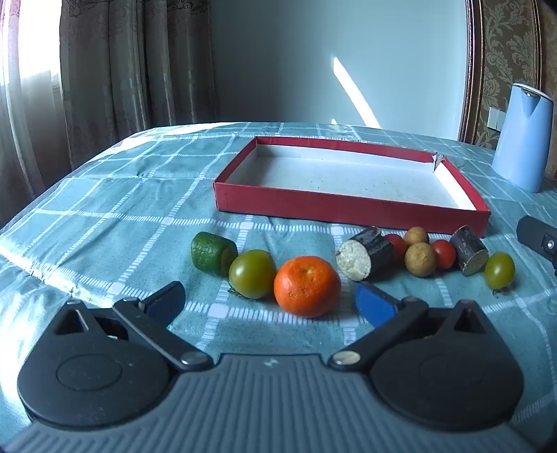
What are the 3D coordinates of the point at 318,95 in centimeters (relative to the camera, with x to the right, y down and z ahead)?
(22.1, -58.2, 109.2)

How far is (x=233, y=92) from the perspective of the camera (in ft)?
4.019

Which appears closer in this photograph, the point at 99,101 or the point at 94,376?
the point at 94,376

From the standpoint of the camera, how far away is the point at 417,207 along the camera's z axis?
0.225m

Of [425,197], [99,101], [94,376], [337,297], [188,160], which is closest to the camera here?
[94,376]

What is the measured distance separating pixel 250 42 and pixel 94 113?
2.610 ft

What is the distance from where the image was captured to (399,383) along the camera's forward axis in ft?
0.154

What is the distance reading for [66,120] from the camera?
1.856ft

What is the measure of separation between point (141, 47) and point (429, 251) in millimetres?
1110

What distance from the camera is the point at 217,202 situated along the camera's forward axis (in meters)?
0.274

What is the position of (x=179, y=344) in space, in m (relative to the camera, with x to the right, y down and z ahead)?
(-0.027, 0.037, 0.068)

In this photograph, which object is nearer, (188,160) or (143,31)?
(188,160)

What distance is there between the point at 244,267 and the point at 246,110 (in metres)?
1.246

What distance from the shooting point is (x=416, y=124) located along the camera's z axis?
97.4 centimetres

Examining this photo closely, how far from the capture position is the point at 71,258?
0.207 meters

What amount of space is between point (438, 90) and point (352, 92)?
405 millimetres

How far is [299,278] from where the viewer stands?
15.9 centimetres

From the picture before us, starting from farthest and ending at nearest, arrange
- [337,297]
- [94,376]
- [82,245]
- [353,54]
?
1. [353,54]
2. [82,245]
3. [337,297]
4. [94,376]

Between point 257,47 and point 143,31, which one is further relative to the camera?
point 257,47

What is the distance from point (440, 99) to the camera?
2.818 feet

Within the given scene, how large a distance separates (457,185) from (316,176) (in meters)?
0.213

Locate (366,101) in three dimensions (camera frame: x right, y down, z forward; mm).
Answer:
(430, -534, 1021)

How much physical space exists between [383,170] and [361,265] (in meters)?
0.243
